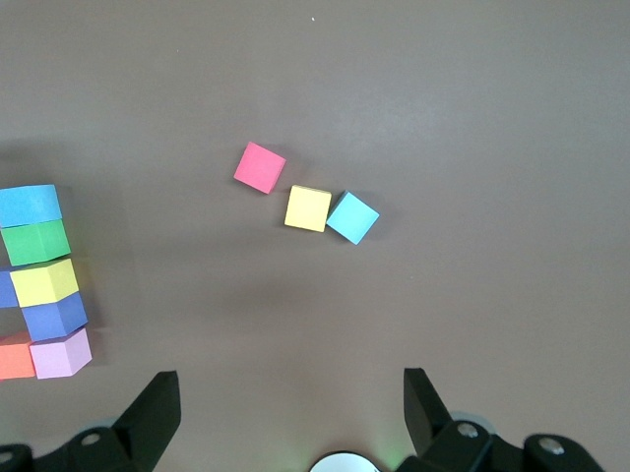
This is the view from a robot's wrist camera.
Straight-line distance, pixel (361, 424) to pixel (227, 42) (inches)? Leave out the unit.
27.8
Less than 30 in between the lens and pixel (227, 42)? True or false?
True
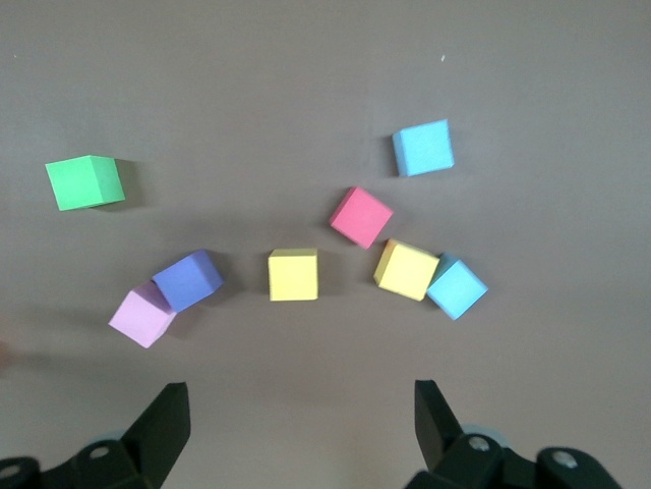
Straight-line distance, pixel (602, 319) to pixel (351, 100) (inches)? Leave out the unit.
19.8
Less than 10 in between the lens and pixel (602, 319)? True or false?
False
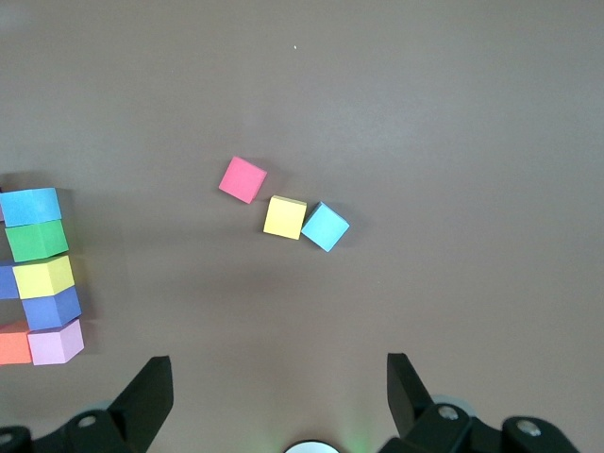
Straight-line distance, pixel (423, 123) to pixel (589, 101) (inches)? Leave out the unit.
11.4
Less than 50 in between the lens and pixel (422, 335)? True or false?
True
